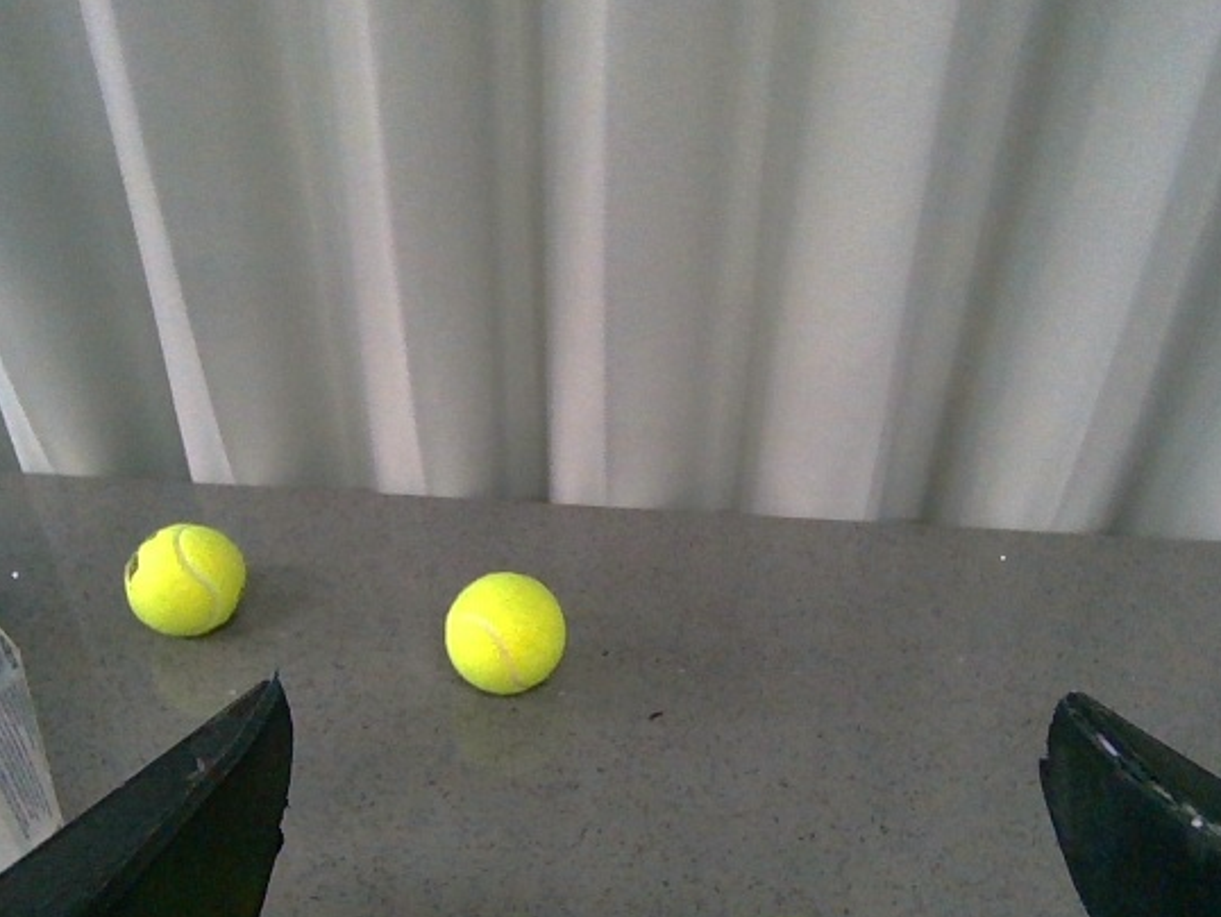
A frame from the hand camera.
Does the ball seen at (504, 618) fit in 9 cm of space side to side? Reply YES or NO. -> YES.
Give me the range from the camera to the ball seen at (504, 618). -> Maybe 49.7 cm.
